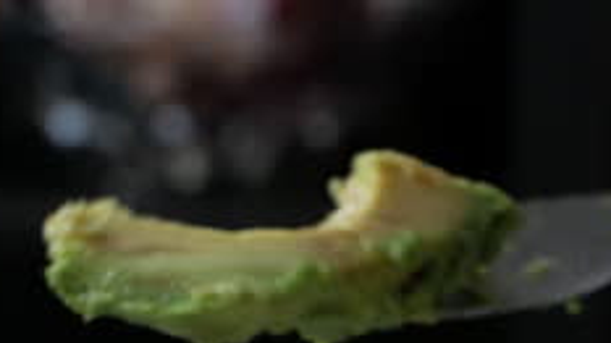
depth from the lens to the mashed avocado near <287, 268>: 43.0 centimetres
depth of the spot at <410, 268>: 44.5 centimetres
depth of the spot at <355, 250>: 44.0 centimetres
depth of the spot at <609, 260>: 47.4 centimetres
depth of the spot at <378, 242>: 44.3 centimetres
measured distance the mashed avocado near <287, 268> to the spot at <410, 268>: 2.4 centimetres
